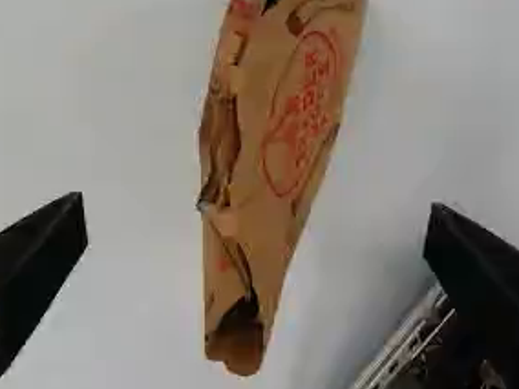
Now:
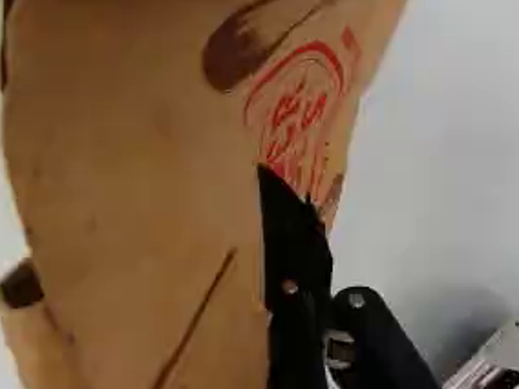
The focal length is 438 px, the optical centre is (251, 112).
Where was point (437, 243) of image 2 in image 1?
[405, 210]
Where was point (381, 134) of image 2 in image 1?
[362, 129]
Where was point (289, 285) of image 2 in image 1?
on the gripper
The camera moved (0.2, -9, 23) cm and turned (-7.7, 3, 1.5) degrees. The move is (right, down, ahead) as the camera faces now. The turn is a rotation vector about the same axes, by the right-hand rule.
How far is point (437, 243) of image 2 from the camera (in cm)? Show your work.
Same point in image 1: (405, 210)
Lens distortion: small
Without the rotation = (405, 210) rotated by (7.7, -3, -1.5) degrees = (379, 145)
Shift in y = 145 - 243 = -98 px
Pixels from centre = 145 - 112 = 33 px
Depth = (focal length * move down - pixels from centre * move ahead) / shift = (438 * (-9) - 33 * 23) / (-98) = (-3942 - 759) / (-98) = -4701 / (-98) = 48.0 cm
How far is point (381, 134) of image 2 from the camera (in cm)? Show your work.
Same point in image 1: (362, 129)
Lens distortion: small
Without the rotation = (362, 129) rotated by (7.7, -3, -1.5) degrees = (338, 68)
Shift in y = 68 - 134 = -66 px
Pixels from centre = 68 - 112 = -44 px
Depth = (focal length * move down - pixels from centre * move ahead) / shift = (438 * (-9) - (-44) * 23) / (-66) = (-3942 - (-1012)) / (-66) = -2930 / (-66) = 44.4 cm
